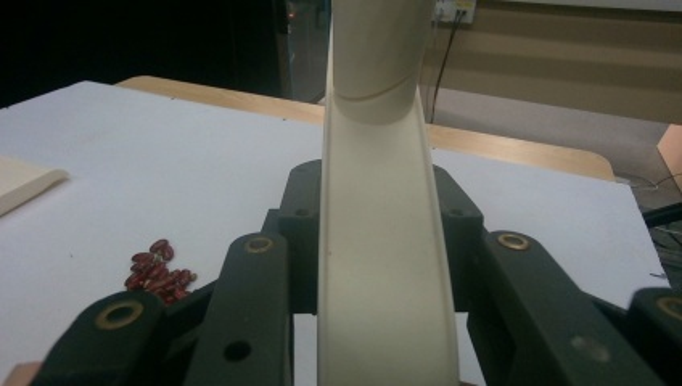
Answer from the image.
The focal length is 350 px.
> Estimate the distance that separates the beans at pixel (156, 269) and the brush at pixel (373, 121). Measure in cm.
23.9 centimeters.
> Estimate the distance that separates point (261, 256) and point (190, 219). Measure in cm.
27.1 centimeters.
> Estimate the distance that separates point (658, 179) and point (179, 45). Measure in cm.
210.9 centimeters.
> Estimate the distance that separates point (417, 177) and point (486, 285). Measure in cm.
2.8 centimeters.
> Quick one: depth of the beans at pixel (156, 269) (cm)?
26.4 centimeters.
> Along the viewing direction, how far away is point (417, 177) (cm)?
8.3 centimeters.
